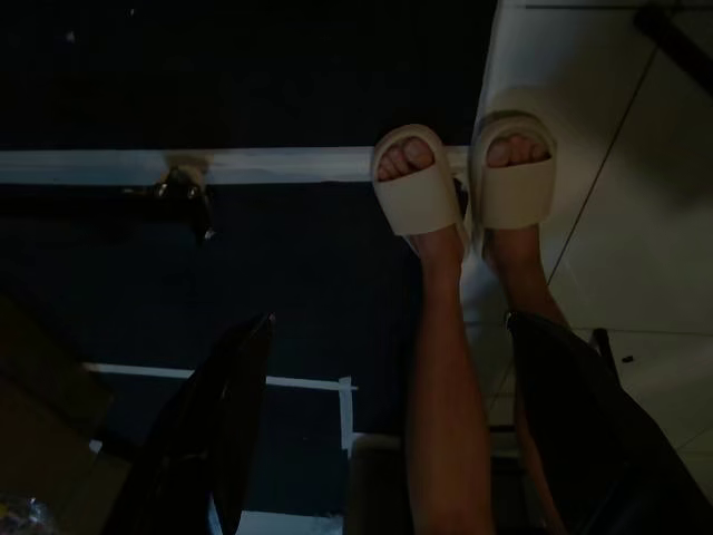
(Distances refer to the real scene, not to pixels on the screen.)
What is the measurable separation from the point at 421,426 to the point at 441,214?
0.312 m

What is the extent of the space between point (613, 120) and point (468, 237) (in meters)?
0.280

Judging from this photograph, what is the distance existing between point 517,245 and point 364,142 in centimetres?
28.4

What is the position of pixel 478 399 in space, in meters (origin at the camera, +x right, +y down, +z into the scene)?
(0.174, 0.206, 0.652)

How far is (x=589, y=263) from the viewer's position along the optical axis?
33.56 inches

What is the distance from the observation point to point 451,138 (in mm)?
667

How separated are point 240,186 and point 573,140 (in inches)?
20.51

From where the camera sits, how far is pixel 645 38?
1.864ft

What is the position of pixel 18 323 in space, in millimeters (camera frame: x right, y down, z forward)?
(-779, 152, 1016)

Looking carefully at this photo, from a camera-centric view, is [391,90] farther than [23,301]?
No

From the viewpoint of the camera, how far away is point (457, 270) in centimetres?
71.7

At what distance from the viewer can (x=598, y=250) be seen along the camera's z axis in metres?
0.831

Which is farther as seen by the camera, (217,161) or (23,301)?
(23,301)

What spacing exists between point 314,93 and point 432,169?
200 millimetres

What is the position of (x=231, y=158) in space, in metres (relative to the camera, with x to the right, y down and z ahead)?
(-0.198, -0.154, 0.695)

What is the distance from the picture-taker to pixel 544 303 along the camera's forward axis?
2.242 ft

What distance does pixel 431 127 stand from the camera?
65.3 cm

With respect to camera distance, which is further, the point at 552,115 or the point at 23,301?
the point at 23,301

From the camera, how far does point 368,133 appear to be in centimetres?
66.1

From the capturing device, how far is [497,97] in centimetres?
62.3

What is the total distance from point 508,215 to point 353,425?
87.4cm
